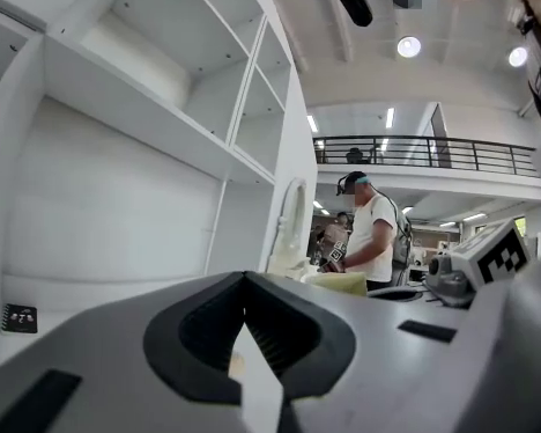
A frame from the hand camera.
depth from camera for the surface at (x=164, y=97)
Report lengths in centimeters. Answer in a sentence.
The surface at (x=164, y=97) is at a depth of 41 centimeters.

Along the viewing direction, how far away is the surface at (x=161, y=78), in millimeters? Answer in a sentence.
Seen from the camera, the surface at (x=161, y=78) lies at a depth of 374 millimeters.

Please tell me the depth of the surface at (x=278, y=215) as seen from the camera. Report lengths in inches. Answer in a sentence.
Along the camera's viewing axis, the surface at (x=278, y=215) is 55 inches out.

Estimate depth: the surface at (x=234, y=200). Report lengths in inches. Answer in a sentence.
The surface at (x=234, y=200) has a depth from the camera of 28 inches.

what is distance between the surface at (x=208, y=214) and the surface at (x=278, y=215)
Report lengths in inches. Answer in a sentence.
The distance from the surface at (x=208, y=214) to the surface at (x=278, y=215) is 29 inches.

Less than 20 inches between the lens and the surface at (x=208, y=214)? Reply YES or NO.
NO.

